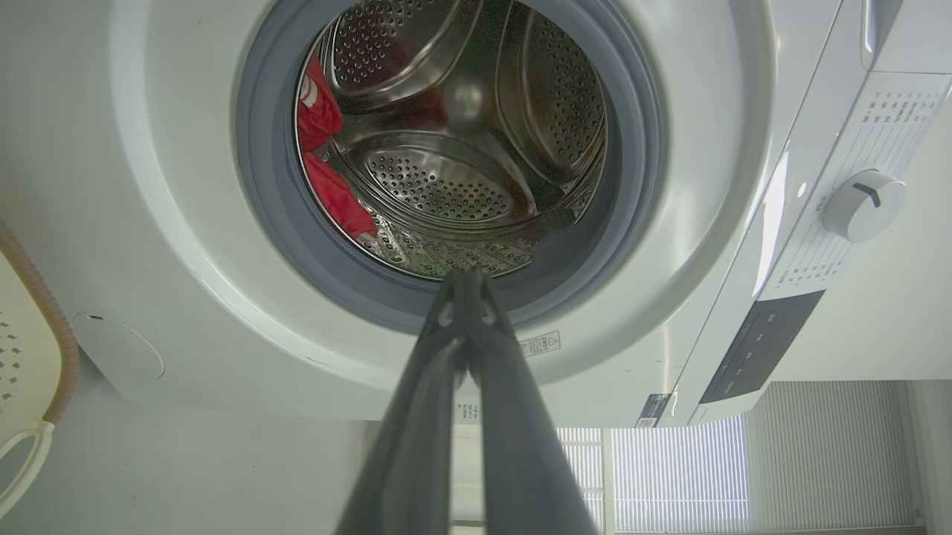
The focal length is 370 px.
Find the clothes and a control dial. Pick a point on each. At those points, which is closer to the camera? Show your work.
Clothes: at (327, 178), depth ≈ 43.9 cm
Control dial: at (863, 204), depth ≈ 27.0 cm
Depths: 27.0 < 43.9
Closer to the camera: control dial
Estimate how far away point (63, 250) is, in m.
0.343
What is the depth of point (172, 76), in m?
0.273
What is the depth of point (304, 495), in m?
1.014
